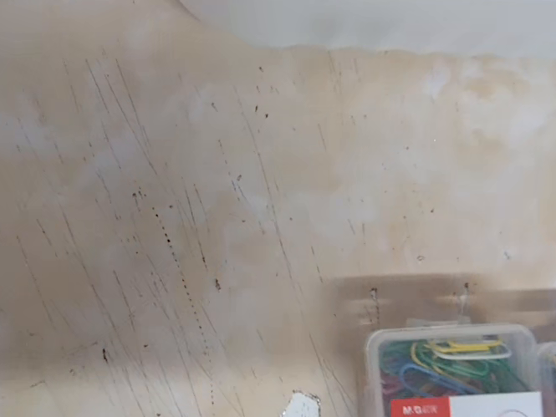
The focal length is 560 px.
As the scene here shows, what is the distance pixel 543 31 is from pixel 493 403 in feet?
0.337

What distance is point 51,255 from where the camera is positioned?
6.69 inches

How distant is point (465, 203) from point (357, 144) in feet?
0.136

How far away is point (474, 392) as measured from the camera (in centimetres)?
16.2

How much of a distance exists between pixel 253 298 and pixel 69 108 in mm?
82

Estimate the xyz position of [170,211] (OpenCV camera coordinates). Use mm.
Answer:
(-35, 1, 178)

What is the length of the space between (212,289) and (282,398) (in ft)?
0.129

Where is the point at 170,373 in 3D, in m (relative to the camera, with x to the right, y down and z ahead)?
(-0.034, 0.049, 0.171)

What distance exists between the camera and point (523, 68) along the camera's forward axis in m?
0.208

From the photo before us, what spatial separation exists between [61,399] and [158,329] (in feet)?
0.117

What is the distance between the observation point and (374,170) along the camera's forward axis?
0.631 ft

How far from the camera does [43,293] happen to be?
0.168 metres

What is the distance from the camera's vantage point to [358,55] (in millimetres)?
197

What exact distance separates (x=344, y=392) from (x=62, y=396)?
89mm

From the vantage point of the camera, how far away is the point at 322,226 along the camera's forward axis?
18.7 cm

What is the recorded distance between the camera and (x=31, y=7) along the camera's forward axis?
0.588 ft

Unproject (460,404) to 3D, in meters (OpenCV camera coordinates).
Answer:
(0.051, 0.052, 0.161)

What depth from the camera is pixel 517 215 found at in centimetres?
19.9
